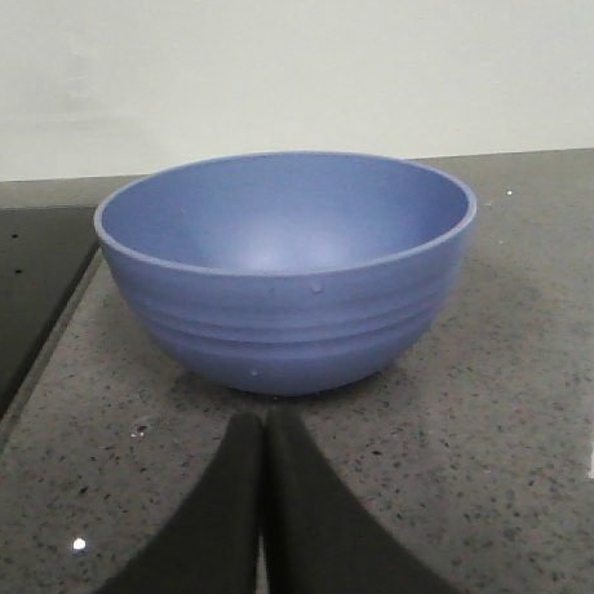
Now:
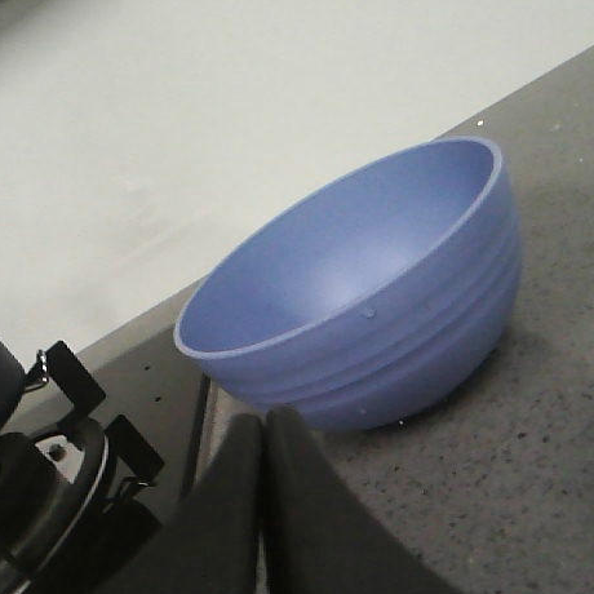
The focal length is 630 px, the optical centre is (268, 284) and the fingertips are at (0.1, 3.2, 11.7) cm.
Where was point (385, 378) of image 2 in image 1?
[292, 352]
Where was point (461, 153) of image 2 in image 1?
[435, 188]
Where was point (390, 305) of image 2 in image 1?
[340, 289]
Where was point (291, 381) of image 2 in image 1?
[208, 316]
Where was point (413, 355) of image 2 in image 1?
[328, 343]
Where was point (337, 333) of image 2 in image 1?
[277, 292]
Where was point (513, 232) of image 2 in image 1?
[452, 279]
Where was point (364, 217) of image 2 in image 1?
[314, 200]
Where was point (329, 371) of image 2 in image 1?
[250, 323]
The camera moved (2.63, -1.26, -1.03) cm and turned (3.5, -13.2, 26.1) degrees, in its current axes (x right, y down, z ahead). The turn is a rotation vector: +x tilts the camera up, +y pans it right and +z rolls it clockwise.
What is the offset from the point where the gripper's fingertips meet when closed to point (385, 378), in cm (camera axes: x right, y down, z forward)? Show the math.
Match in image 1: (292, 352)
Lens distortion: small
Corrected for the turn = (292, 352) rotated by (-3.5, 13.2, -26.1) degrees = (475, 342)
Parallax in x = 475 - 385 = 90 px
Pixels from centre = 475 - 268 = 207 px
Depth = (focal length * move right - pixels from centre * move ahead) / parallax = (630 * 2.63 - 207 * (-1.03)) / 90 = (1656.9 - (-213.21)) / 90 = 1870.11 / 90 = 20.8 cm
Right of the camera = (x - centre x) * depth / focal length = (385 - 268) * 20.8 / 630 = 3.9 cm
Down from the camera = (y - centre y) * depth / focal length = (378 - 284) * 20.8 / 630 = 3.1 cm
Offset = (right, down, depth) - fingertips = (3.9, 3.1, 20.8) - (0.1, 3.2, 11.7) = (3.8, -0.1, 9.1) cm
Is that point where the fingertips would close? no
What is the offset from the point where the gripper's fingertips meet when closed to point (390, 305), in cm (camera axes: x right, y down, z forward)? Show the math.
Match in image 1: (340, 289)
Lens distortion: small
Corrected for the turn = (340, 289) rotated by (-3.5, 13.2, -26.1) degrees = (492, 260)
Parallax in x = 492 - 390 = 102 px
Pixels from centre = 492 - 268 = 224 px
Depth = (focal length * move right - pixels from centre * move ahead) / parallax = (630 * 2.63 - 224 * (-1.03)) / 102 = (1656.9 - (-230.72)) / 102 = 1887.62 / 102 = 18.5 cm
Right of the camera = (x - centre x) * depth / focal length = (390 - 268) * 18.5 / 630 = 3.6 cm
Down from the camera = (y - centre y) * depth / focal length = (305 - 284) * 18.5 / 630 = 0.6 cm
Offset = (right, down, depth) - fingertips = (3.6, 0.6, 18.5) - (0.1, 3.2, 11.7) = (3.5, -2.6, 6.8) cm
Is that point where the fingertips would close? no
